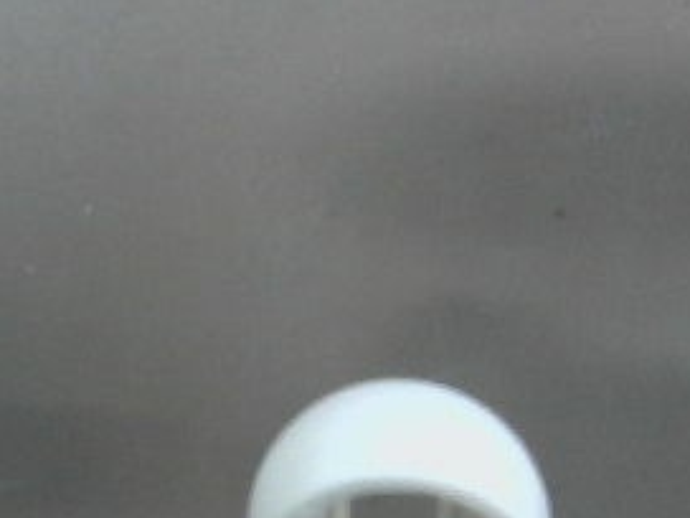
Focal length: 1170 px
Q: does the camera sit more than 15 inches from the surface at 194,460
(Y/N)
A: N
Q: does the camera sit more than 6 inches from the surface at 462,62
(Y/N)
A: Y
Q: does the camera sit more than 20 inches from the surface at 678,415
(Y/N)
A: N
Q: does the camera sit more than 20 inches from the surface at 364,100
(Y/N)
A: N
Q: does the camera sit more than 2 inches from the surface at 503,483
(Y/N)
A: Y
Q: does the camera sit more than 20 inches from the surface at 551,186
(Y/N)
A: N
